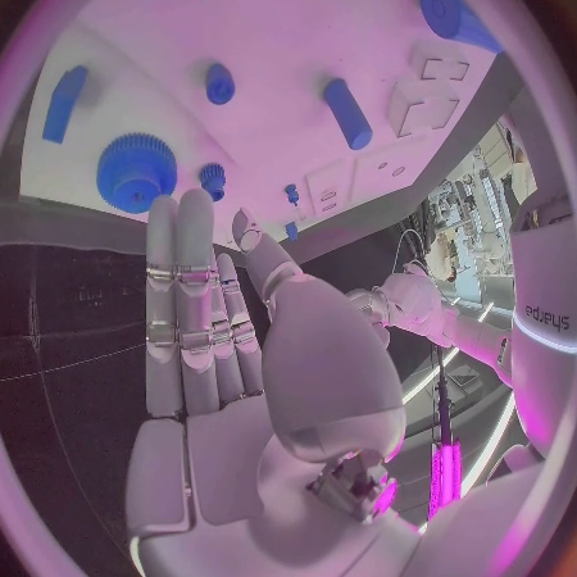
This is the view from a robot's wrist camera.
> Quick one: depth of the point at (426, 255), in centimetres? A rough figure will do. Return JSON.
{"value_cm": 66}
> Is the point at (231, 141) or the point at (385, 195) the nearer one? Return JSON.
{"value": "point at (231, 141)"}
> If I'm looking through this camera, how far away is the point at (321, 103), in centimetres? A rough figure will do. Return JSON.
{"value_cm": 9}
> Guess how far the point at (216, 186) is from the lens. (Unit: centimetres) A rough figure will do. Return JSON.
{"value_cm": 13}
